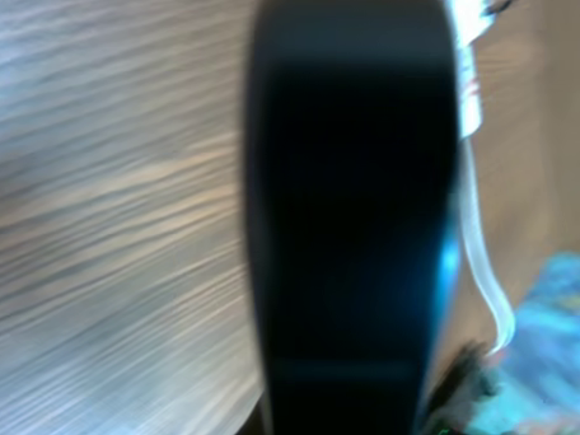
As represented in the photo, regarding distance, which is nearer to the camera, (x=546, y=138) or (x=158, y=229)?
(x=158, y=229)

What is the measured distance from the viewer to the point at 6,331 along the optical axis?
0.699ft

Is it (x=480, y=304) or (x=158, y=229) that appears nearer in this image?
(x=158, y=229)

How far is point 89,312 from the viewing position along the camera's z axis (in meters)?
0.236

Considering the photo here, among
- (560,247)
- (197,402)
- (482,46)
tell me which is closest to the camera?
(197,402)

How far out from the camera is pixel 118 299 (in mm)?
245

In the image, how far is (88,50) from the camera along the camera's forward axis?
0.227 meters

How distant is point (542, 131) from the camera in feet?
2.203

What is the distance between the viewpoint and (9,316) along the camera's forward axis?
21.3 cm

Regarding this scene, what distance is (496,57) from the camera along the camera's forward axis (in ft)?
1.749

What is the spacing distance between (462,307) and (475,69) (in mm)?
305

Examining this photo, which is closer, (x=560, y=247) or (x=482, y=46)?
(x=482, y=46)

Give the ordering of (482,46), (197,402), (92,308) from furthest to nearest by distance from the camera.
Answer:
1. (482,46)
2. (197,402)
3. (92,308)

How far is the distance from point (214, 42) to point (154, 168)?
91 millimetres

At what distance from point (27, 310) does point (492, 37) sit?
0.579m

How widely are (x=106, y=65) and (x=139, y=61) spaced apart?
0.060 ft

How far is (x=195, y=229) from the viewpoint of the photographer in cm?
27.2

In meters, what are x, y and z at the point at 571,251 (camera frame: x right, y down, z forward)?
(0.566, 0.068, 0.768)

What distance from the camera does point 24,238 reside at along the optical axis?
0.216m

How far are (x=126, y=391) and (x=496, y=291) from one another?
2.012 feet

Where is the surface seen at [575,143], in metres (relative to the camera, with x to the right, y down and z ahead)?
(0.505, -0.132, 0.676)

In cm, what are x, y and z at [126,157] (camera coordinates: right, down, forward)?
(-9.1, -3.4, 24.3)

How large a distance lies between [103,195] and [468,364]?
0.483m
